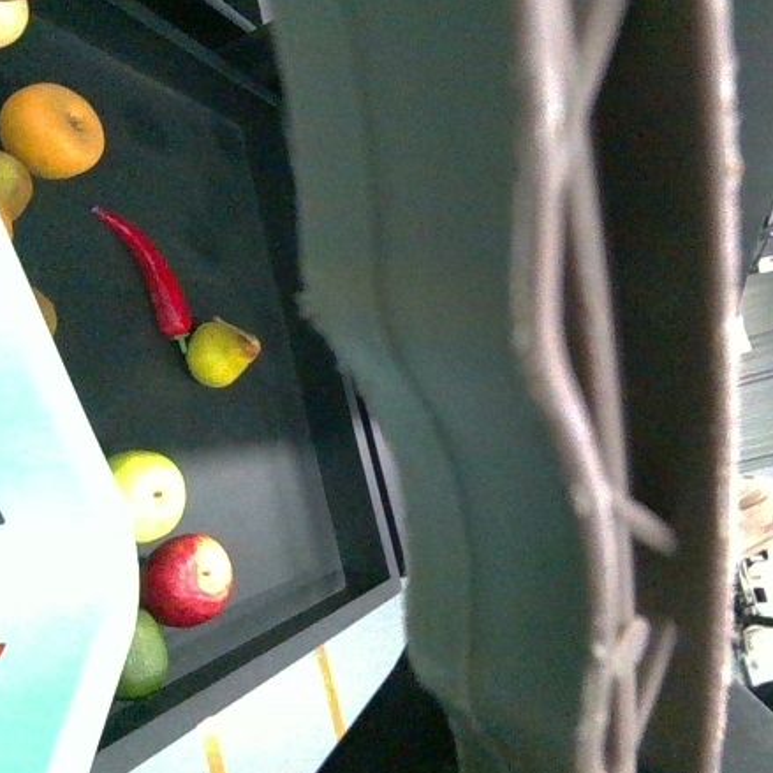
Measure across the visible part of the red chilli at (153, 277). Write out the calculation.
Real size: about 13.3 cm
Endpoints: (117, 215), (186, 334)
Size in pixels = sqrt((186 - 117)^2 + (334 - 215)^2) = 138 px
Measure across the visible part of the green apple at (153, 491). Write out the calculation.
Real size: about 7.5 cm
Endpoints: (139, 450), (168, 533)
Size in pixels = sqrt((168 - 139)^2 + (533 - 450)^2) = 88 px
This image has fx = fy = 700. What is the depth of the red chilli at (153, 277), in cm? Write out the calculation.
Depth = focal length * real size / size in pixels = 700 * 13.3 / 138 = 67.5 cm
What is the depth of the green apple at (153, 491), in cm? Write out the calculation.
Depth = focal length * real size / size in pixels = 700 * 7.5 / 88 = 59.7 cm
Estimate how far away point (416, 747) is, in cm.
6.9
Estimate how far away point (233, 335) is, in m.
0.735
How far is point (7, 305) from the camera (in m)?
0.198
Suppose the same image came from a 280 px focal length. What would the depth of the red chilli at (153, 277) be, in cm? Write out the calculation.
Depth = focal length * real size / size in pixels = 280 * 13.3 / 138 = 27.0 cm
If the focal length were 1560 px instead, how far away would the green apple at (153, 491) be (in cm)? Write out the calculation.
Depth = focal length * real size / size in pixels = 1560 * 7.5 / 88 = 133.0 cm
